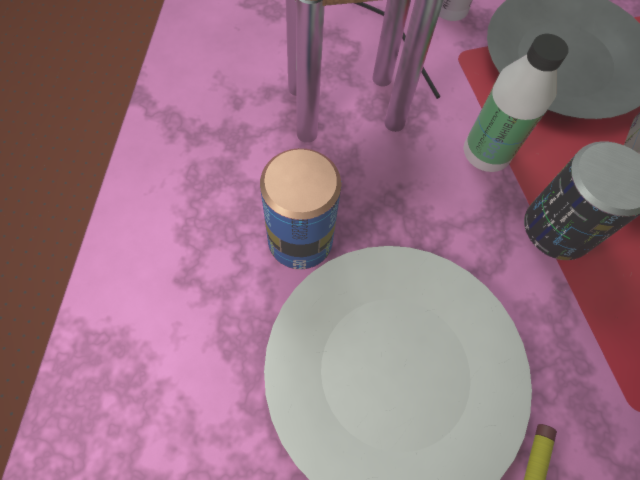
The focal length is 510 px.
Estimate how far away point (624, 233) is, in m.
0.536
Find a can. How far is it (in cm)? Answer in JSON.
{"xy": [300, 206], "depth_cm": 39.9}
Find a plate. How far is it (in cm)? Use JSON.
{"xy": [397, 371], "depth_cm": 46.7}
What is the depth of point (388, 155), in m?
0.565
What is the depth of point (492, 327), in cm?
47.8
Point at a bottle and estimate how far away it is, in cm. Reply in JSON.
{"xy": [516, 104], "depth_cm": 46.2}
